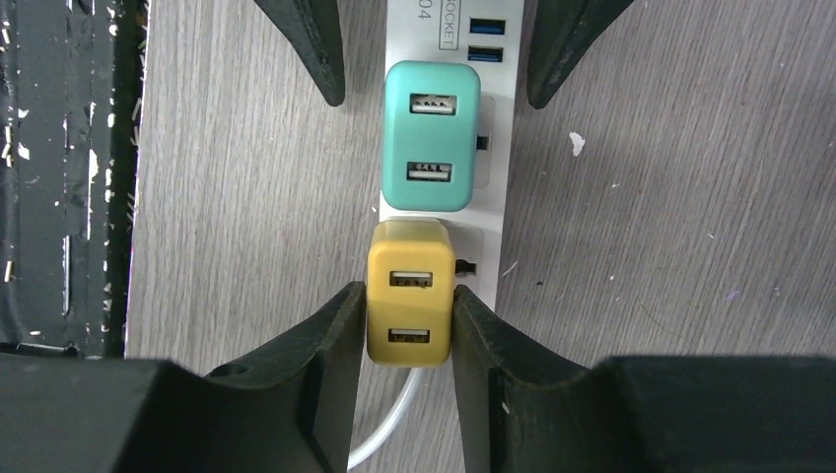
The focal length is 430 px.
1. Which lies at a shorter distance from the camera: the yellow plug at x=411, y=292 or the strip? Tell me briefly.
It looks like the yellow plug is nearer.
2. Please estimate the real-world length of the yellow plug at x=411, y=292, taking its longest visible dimension. [cm] Tell me briefly.
I'd put the yellow plug at x=411, y=292 at 4.5 centimeters.
3. Could you tell me the width of the yellow plug at x=411, y=292 (cm)? Tell me briefly.
About 2.5 centimeters across.
4. Guess how far the teal plug at x=433, y=134 is from the lens. [cm] Tell me briefly.
Estimated at 11.5 centimeters.
